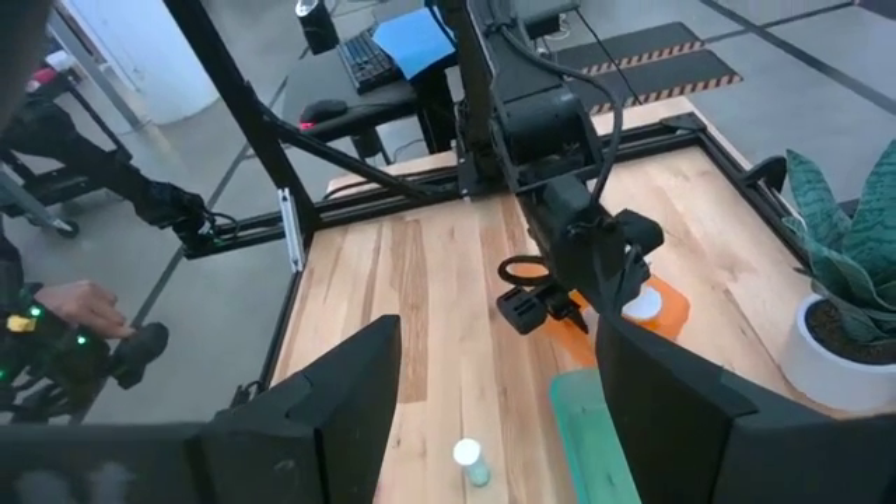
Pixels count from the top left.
Query: Along the tool's pointing axis, how far past the tip is the white cap at pixel 468,448? Roughly is fine. Tell me briefly.
Result: Approx. 248 mm.
Query: Robot, how far up or down in your own frame do you need to shift to line up with the white cap at pixel 468,448? Roughly is fine. Tell me briefly.
Result: Target offset 275 mm down.
